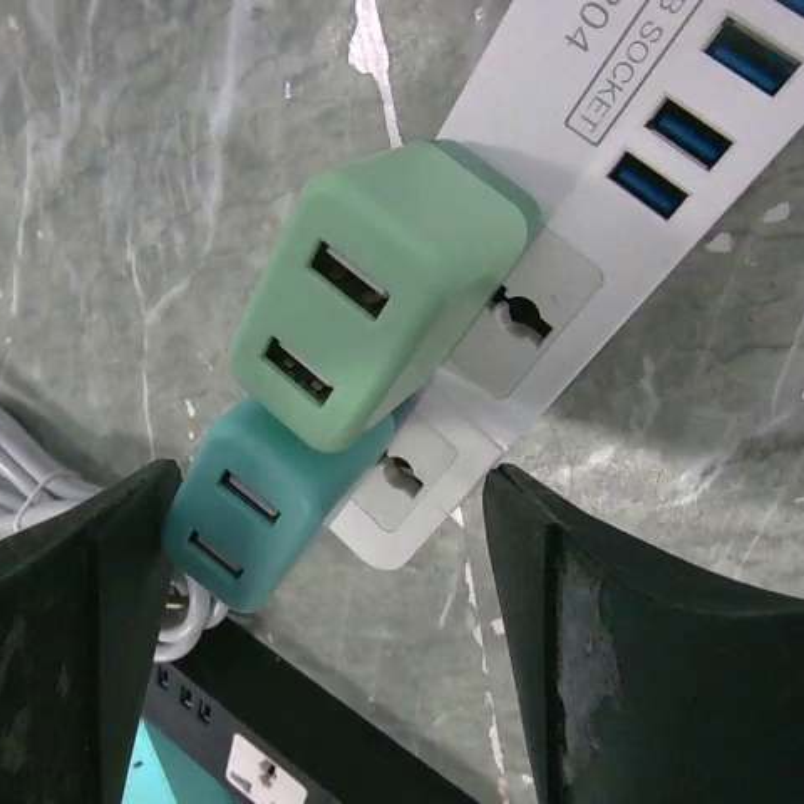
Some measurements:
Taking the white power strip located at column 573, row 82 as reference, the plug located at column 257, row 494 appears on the left side in the photo.
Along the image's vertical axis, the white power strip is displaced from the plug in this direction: up.
